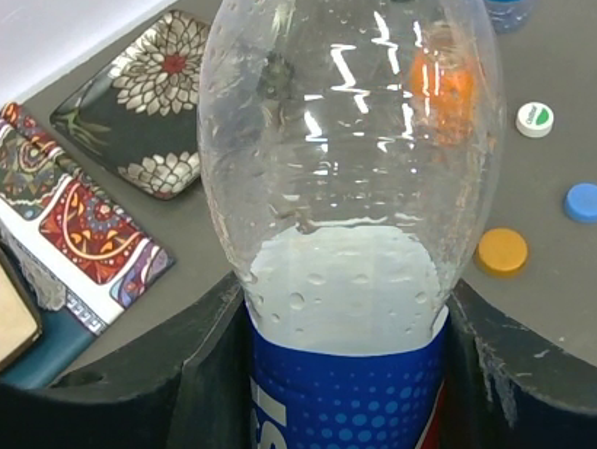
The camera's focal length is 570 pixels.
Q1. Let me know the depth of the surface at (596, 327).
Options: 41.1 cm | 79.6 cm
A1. 41.1 cm

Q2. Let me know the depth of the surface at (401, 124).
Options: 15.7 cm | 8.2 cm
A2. 8.2 cm

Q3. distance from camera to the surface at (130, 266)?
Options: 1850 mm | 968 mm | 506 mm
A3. 506 mm

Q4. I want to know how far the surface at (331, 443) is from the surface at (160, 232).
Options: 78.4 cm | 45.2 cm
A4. 45.2 cm

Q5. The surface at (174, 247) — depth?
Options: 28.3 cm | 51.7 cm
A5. 51.7 cm

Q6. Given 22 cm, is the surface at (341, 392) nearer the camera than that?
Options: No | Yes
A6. Yes

